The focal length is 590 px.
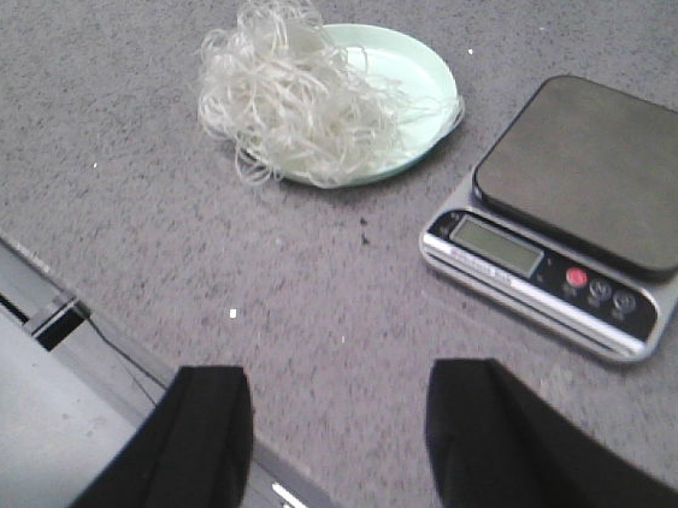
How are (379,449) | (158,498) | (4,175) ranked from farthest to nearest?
(4,175) → (379,449) → (158,498)

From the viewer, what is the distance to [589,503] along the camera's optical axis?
73mm

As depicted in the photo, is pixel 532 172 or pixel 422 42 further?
pixel 422 42

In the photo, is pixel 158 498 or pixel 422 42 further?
pixel 422 42

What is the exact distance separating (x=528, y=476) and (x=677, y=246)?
0.324 metres

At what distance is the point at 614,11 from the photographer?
0.556 m

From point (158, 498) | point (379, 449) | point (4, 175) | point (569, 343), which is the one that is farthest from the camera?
point (4, 175)

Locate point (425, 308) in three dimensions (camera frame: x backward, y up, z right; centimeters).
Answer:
(-37.7, -3.5, 5.5)

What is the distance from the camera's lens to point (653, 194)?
14.95 inches

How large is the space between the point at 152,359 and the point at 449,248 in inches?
7.84

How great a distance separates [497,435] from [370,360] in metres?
0.267

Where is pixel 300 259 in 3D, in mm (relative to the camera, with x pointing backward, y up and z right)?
(-403, -4, -26)

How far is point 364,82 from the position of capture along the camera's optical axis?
43.1cm

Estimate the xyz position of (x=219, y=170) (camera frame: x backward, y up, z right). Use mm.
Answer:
(-455, 65, -92)

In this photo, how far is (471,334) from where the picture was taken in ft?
1.202

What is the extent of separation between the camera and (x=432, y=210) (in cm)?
42.4

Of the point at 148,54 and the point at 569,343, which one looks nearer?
the point at 569,343

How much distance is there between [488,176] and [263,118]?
0.158m

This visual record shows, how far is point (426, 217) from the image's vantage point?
0.421m

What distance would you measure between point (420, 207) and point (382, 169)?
3.9 centimetres

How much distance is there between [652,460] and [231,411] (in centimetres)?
30.0

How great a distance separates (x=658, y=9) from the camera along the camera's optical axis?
0.556m

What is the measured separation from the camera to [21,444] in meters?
1.211
